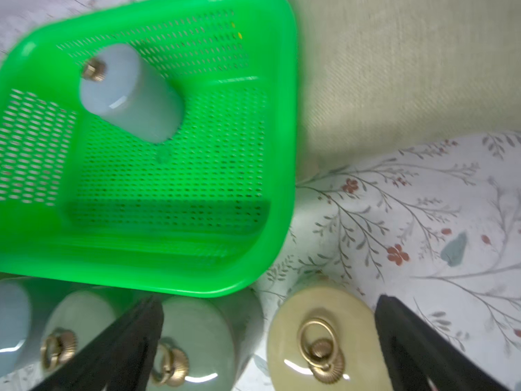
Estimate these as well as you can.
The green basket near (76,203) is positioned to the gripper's left.
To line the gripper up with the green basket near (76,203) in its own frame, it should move 28.1 cm to the left and 9.1 cm down.
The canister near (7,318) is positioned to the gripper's left.
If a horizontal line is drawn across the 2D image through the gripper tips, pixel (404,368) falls below it.
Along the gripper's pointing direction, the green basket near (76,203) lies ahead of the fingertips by 22.1 cm.
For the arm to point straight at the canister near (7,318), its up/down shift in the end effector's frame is 11.3 cm down.
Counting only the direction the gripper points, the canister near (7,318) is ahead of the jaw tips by 7.2 cm.
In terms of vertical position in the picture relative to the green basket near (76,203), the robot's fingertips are further down.
